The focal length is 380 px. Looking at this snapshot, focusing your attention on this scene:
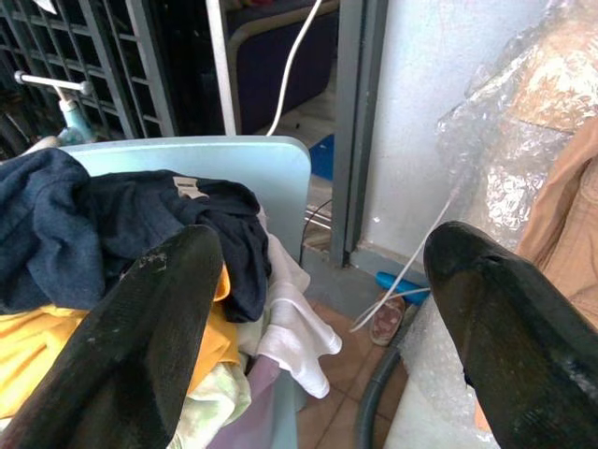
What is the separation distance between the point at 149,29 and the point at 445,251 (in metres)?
1.133

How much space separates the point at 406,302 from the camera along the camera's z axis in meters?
0.932

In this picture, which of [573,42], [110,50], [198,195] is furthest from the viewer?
[110,50]

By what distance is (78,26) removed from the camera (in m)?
1.073

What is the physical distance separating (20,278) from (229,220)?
152mm

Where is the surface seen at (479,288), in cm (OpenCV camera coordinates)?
(3.5, 1.3, 7.6)

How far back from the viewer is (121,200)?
0.292 metres

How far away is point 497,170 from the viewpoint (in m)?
0.241

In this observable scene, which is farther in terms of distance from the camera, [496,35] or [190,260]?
[496,35]

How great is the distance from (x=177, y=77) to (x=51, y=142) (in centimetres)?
42.0

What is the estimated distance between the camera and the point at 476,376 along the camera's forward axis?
0.263ft

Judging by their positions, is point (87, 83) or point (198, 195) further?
point (87, 83)

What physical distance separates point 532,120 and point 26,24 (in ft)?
4.774

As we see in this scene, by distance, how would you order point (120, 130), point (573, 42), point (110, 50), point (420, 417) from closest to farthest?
point (573, 42) < point (420, 417) < point (110, 50) < point (120, 130)

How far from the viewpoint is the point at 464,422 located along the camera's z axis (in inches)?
13.37

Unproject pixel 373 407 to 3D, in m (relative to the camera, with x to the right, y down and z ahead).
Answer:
(0.148, 0.399, 0.812)

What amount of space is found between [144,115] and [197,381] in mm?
1133

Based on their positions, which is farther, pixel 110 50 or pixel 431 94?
pixel 110 50

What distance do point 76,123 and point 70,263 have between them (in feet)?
3.761

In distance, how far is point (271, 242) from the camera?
393 millimetres

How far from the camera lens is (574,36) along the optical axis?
194mm

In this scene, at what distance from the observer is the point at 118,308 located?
6.3cm

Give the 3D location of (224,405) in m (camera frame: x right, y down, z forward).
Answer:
(-0.048, 0.110, 0.226)
